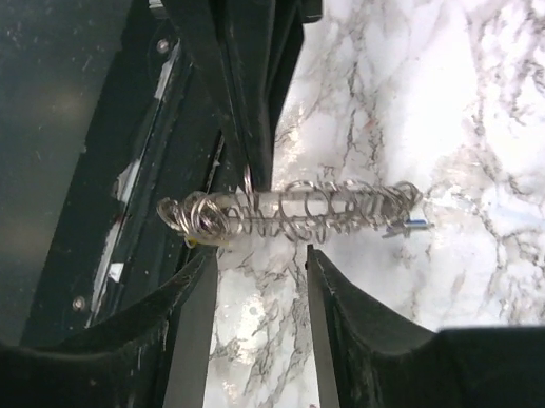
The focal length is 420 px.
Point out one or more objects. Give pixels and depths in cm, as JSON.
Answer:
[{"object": "marble table", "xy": [528, 160], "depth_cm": 29.6}]

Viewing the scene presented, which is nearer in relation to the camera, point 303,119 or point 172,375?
point 172,375

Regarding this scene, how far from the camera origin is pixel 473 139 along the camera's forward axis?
30.7 cm

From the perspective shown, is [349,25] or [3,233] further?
[3,233]

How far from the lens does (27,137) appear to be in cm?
39.6

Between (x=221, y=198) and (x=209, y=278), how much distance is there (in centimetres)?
5.2

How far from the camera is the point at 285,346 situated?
12.36 inches

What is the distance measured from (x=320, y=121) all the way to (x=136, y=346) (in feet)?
0.943

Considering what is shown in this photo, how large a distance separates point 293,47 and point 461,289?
211 millimetres

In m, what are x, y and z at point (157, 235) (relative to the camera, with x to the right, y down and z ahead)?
(-0.097, 0.027, 0.353)

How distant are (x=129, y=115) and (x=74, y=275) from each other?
149 mm

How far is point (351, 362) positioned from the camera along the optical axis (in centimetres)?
7.0

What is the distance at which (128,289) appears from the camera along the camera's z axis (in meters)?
0.351

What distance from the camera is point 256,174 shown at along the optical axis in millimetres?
171

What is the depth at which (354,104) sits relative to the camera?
1.090 feet

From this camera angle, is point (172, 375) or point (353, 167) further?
point (353, 167)

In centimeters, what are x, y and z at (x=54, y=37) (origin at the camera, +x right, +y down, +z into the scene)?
(-21.6, -16.5, 40.8)

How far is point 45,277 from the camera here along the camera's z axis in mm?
367
